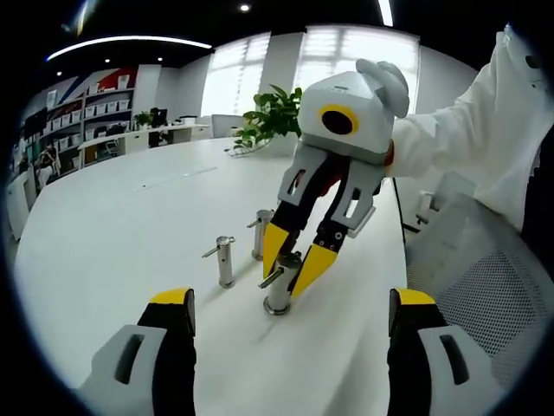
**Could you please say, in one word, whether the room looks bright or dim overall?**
Bright

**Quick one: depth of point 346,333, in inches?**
Depth: 6.1 inches.

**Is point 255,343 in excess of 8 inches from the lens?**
no

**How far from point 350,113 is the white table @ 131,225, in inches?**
Looks like 13.7 inches.

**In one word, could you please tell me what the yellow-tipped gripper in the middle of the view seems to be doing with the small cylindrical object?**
Grasping

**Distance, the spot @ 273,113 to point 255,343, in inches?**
roughly 33.5 inches

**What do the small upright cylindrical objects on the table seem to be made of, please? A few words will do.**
Shiny, silver-coloured metal

